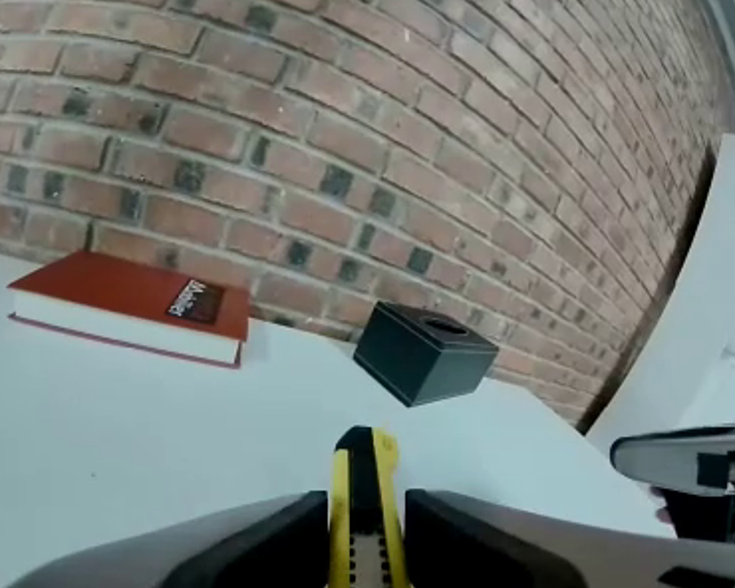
1. Say whether the yellow utility knife at pixel column 358, row 585 is located less than 3 cm from the camera that shot this.
A. Yes B. No
B
2. Quick check: how far is the yellow utility knife at pixel column 358, row 585 from the surface at column 122, row 489?
A. 7.7 cm B. 14.9 cm
B
3. Is the separation between the surface at column 360, row 573 and the camera under 3 cm?
A. Yes B. No
B
4. Measured from the camera, is the surface at column 265, row 285 farther than the surface at column 114, row 318?
A. No B. Yes
B
5. What's the range from the camera to the surface at column 579, row 273?
A. 65.4 cm B. 40.9 cm
A
6. distance from camera to the surface at column 122, row 489?
A. 18.5 cm B. 11.7 cm
B
7. In the actual world, the surface at column 579, row 273 is how far from the surface at column 547, row 116?
A. 159.1 cm B. 330.8 cm C. 76.5 cm D. 36.8 cm
D
8. For this image, determine the depth of the surface at column 547, row 116.
A. 103.4 cm B. 149.5 cm C. 71.5 cm D. 49.5 cm
D
